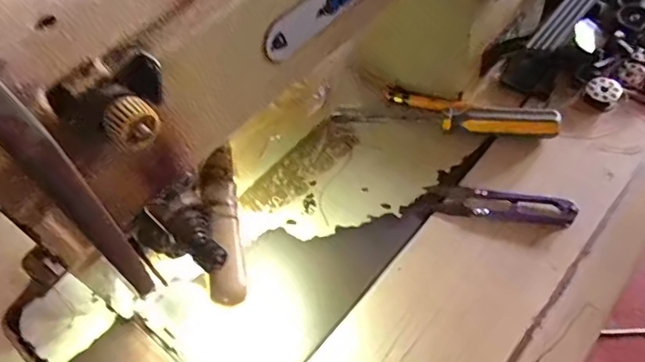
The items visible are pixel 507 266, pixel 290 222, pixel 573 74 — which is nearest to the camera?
pixel 507 266

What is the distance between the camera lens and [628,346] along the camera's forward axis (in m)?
1.045

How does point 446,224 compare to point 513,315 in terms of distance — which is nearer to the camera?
point 513,315

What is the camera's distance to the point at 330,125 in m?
0.425

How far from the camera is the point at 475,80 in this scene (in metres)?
0.422

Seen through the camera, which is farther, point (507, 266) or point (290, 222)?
point (290, 222)

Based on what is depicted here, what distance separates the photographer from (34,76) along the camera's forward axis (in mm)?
161

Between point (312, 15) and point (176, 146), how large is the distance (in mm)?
82

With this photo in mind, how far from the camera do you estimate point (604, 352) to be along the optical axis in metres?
1.034

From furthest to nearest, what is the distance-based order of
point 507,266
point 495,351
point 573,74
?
point 573,74, point 507,266, point 495,351

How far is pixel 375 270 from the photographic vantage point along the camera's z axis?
35.3cm

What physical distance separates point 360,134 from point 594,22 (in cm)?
22.5

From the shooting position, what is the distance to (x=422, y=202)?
0.376 meters

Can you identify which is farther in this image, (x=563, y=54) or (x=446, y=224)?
(x=563, y=54)

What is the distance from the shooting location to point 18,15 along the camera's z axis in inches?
6.97

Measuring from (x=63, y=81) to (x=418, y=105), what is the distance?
0.310 metres

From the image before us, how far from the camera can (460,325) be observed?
31.7 centimetres

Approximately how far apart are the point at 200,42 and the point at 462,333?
0.751 ft

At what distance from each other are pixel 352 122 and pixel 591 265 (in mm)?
202

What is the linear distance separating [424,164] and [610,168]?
133mm

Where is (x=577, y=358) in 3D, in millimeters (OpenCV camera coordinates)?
(158, 110, 322)

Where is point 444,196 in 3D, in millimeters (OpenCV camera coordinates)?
(88, 12, 375)

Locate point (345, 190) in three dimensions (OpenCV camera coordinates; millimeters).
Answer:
(17, 7, 389)
